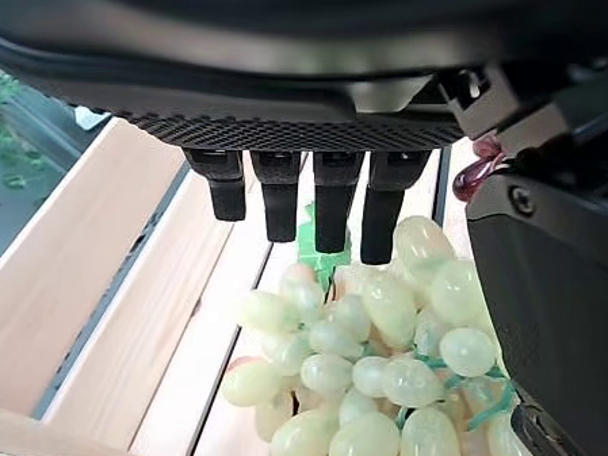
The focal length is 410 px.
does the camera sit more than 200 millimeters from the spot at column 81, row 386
Yes.

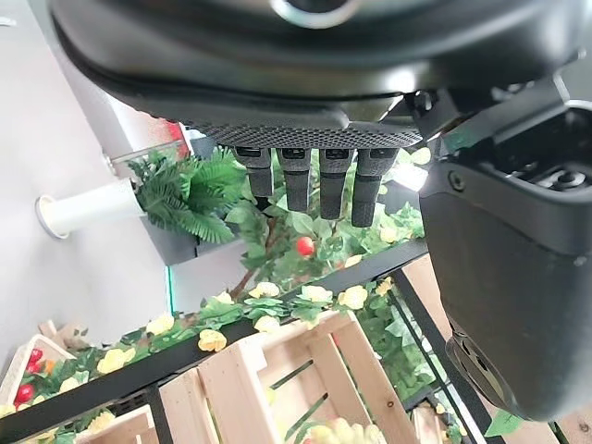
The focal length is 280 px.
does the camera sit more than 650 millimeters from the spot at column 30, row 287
Yes.

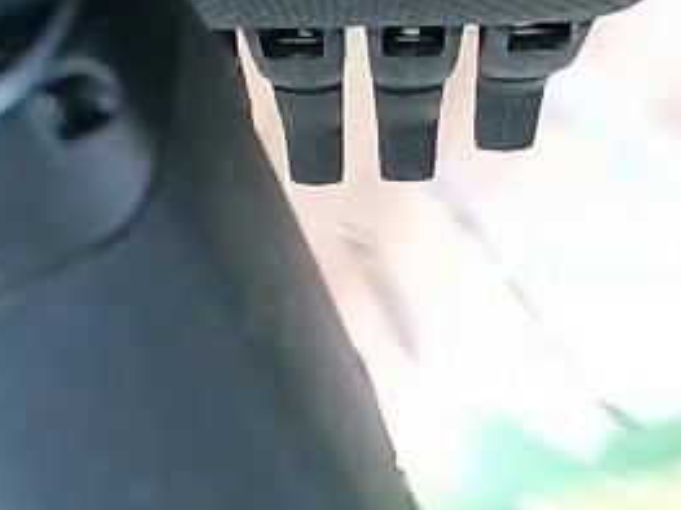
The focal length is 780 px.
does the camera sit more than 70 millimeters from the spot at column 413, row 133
Yes.

